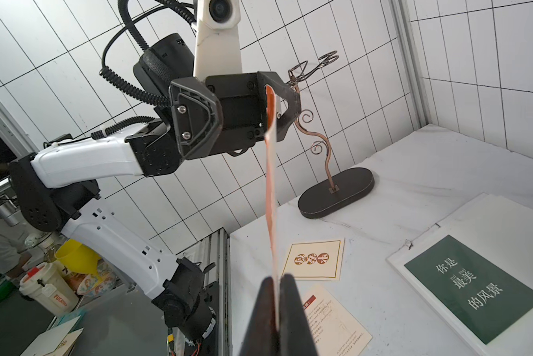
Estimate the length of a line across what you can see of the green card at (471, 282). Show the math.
Actual size ≈ 9.8 cm
Edge pixels: (448, 308), (491, 263)
Size in the image = √((491 − 448)² + (308 − 263)²) = 62 px
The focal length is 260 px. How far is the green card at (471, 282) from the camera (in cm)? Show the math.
Distance = focal length × actual size ÷ size in the image = 260 × 9.8 ÷ 62 = 41.1 cm
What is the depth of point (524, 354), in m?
0.311
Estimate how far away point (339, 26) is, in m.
0.756
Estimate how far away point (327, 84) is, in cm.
79.0
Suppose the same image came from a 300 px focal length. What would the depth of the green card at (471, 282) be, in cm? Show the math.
Distance = focal length × actual size ÷ size in the image = 300 × 9.8 ÷ 62 = 47.4 cm
